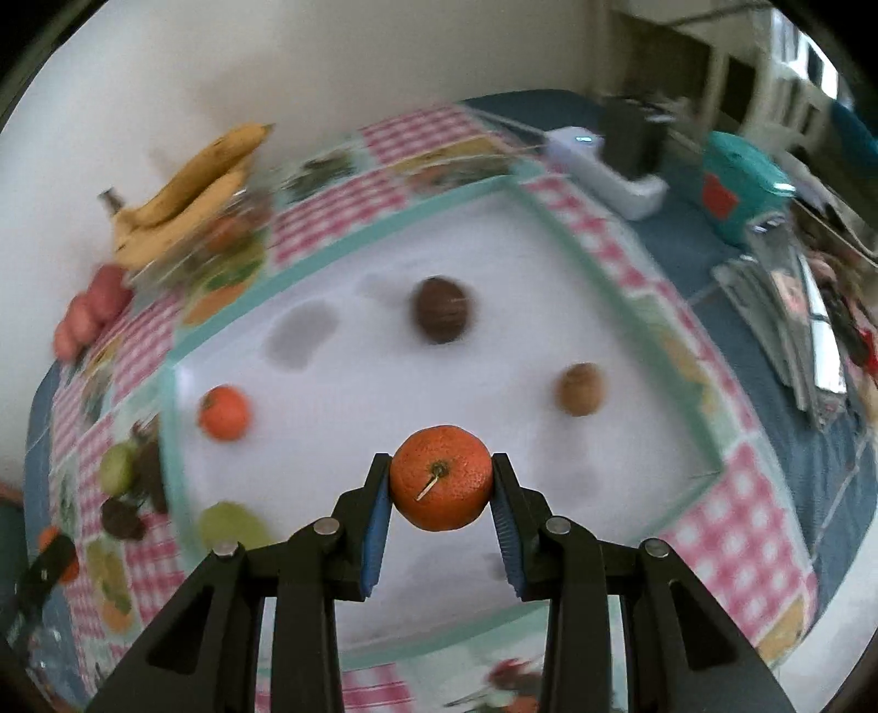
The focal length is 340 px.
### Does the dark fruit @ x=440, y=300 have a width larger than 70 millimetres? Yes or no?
No

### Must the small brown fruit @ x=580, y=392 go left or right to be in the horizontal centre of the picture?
Left

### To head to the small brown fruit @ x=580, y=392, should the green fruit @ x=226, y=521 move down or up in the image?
Up

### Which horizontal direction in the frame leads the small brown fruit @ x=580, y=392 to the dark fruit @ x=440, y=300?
Left

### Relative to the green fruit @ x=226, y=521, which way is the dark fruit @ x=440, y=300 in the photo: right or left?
Right

